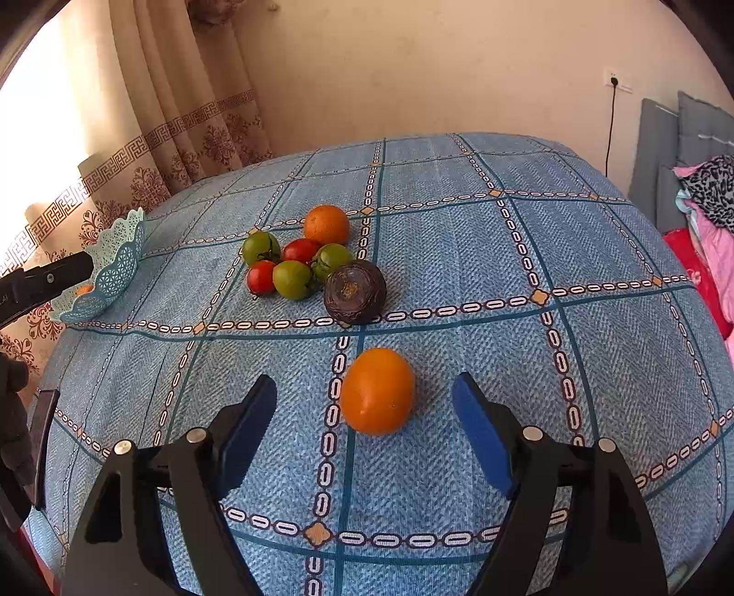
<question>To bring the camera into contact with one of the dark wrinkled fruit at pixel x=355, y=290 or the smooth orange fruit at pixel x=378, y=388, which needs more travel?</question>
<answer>the dark wrinkled fruit</answer>
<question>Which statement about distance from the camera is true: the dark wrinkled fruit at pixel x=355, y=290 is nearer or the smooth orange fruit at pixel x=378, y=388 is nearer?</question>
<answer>the smooth orange fruit is nearer</answer>
